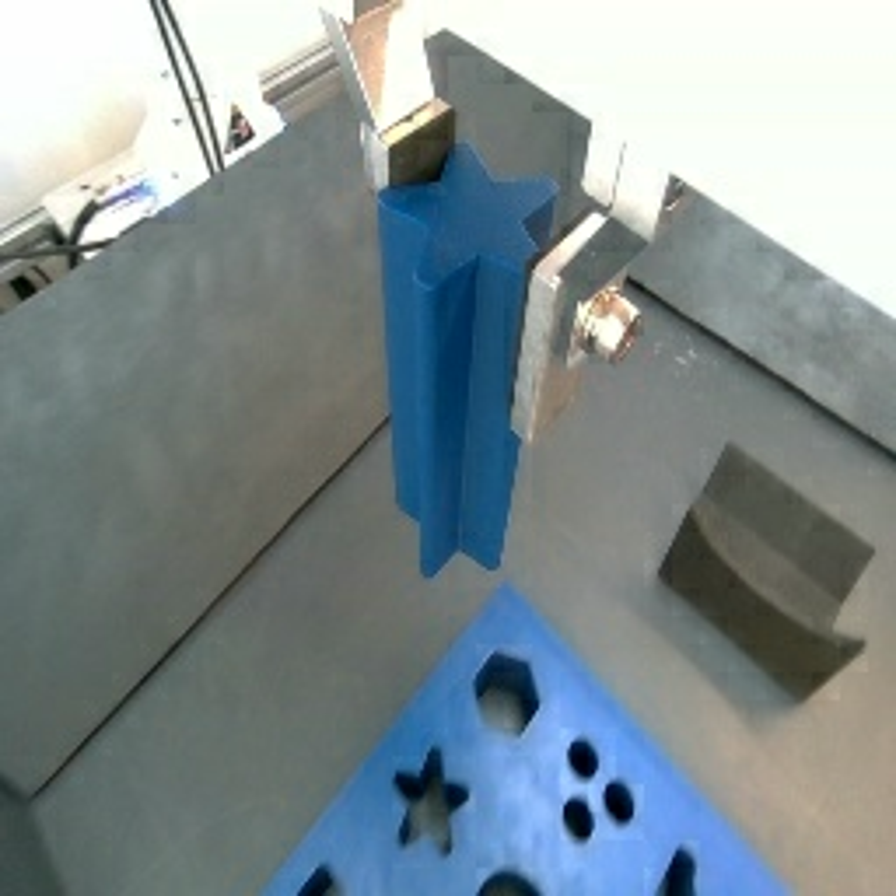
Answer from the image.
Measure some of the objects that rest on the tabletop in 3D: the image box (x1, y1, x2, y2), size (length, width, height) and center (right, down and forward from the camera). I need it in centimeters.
1. dark gray curved block: [662, 444, 875, 696]; [11.9, 11.1, 6.4]; [25.0, 6.3, 42.6] cm

